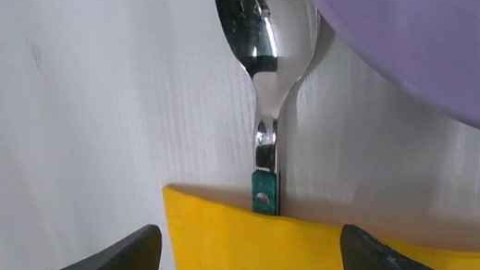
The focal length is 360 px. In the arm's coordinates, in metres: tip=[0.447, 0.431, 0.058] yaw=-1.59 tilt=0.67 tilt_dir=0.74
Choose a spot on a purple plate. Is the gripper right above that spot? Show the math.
Purple plate: at (444, 30)
Going straight down, the gripper lands at: (277, 204)
Error right in the image ≈ 0.058 m
Error up in the image ≈ 0.077 m
Image right, in the arm's axes = (cos(yaw), sin(yaw)) = (cos(-1.59), sin(-1.59)) = (-0.019, -1.000)
Image up, in the arm's axes = (-sin(yaw), cos(yaw)) = (1.000, -0.019)
Move = error right * image right + error up * image up = 0.058 * (-0.019, -1.000) + 0.077 * (1.000, -0.019) = (0.076, -0.059) m
Goal = tip + move = (0.447, 0.431) + (0.076, -0.059) = (0.523, 0.372) m
Length of the move = sqrt(0.076^2 + (-0.059)^2) = 0.096 m
Lined up (within 0.02 m)? 0.096 >= 0.02, so no
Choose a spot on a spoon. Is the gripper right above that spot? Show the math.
Spoon: at (257, 49)
Going straight down, the gripper lands at: (277, 204)
Error right in the image ≈ -0.004 m
Error up in the image ≈ 0.070 m
Image right, in the arm's axes = (cos(yaw), sin(yaw)) = (cos(-1.59), sin(-1.59)) = (-0.019, -1.000)
Image up, in the arm's axes = (-sin(yaw), cos(yaw)) = (1.000, -0.019)
Move = error right * image right + error up * image up = -0.004 * (-0.019, -1.000) + 0.070 * (1.000, -0.019) = (0.070, 0.003) m
Goal = tip + move = (0.447, 0.431) + (0.070, 0.003) = (0.517, 0.434) m
Length of the move = sqrt(0.070^2 + 0.003^2) = 0.070 m
Lined up (within 0.02 m)? 0.070 >= 0.02, so no
